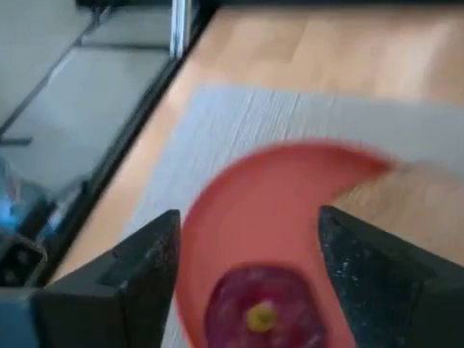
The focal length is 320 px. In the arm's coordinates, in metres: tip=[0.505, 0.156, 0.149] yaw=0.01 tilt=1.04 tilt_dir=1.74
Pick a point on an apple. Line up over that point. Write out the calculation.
Apple: pixel (259, 308)
Spot straight below the gripper: (268, 287)
Error right in the picture: about -0.005 m
Error up in the picture: about -0.010 m
Picture right, in the arm's axes = (cos(yaw), sin(yaw)) = (cos(0.01), sin(0.01)) = (1.000, 0.010)
Picture up, in the arm's axes = (-sin(yaw), cos(yaw)) = (-0.010, 1.000)
Move = error right * picture right + error up * picture up = -0.005 * (1.000, 0.010) + (-0.010) * (-0.010, 1.000) = (-0.005, -0.010) m
Target = tip + move = (0.505, 0.156) + (-0.005, -0.010) = (0.500, 0.146) m
Distance to move = sqrt((-0.005)^2 + (-0.010)^2) = 0.011 m
Lined up to begin with (within 0.02 m)? 0.011 < 0.02, so yes
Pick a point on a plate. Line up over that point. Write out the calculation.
Plate: pixel (282, 209)
Spot straight below the gripper: (268, 287)
Error right in the picture: about 0.012 m
Error up in the picture: about 0.083 m
Picture right, in the arm's axes = (cos(yaw), sin(yaw)) = (cos(0.01), sin(0.01)) = (1.000, 0.010)
Picture up, in the arm's axes = (-sin(yaw), cos(yaw)) = (-0.010, 1.000)
Move = error right * picture right + error up * picture up = 0.012 * (1.000, 0.010) + 0.083 * (-0.010, 1.000) = (0.011, 0.083) m
Target = tip + move = (0.505, 0.156) + (0.011, 0.083) = (0.516, 0.239) m
Distance to move = sqrt(0.011^2 + 0.083^2) = 0.084 m
Lined up to begin with (within 0.02 m)? 0.084 >= 0.02, so no
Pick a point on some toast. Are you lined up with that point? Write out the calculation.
Toast: pixel (422, 209)
Spot straight below the gripper: (268, 287)
Error right in the picture: about 0.102 m
Error up in the picture: about 0.054 m
Picture right, in the arm's axes = (cos(yaw), sin(yaw)) = (cos(0.01), sin(0.01)) = (1.000, 0.010)
Picture up, in the arm's axes = (-sin(yaw), cos(yaw)) = (-0.010, 1.000)
Move = error right * picture right + error up * picture up = 0.102 * (1.000, 0.010) + 0.054 * (-0.010, 1.000) = (0.101, 0.055) m
Target = tip + move = (0.505, 0.156) + (0.101, 0.055) = (0.606, 0.211) m
Distance to move = sqrt(0.101^2 + 0.055^2) = 0.115 m
Lined up (within 0.02 m)? 0.115 >= 0.02, so no
